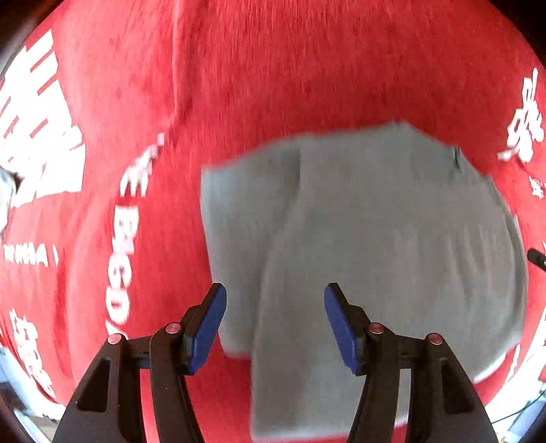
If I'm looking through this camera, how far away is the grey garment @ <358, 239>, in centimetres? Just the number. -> 15.4
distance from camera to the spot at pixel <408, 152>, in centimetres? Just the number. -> 17.5
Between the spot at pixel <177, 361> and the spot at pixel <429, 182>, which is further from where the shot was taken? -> spot at pixel <429, 182>
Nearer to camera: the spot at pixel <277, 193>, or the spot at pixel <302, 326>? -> spot at pixel <302, 326>
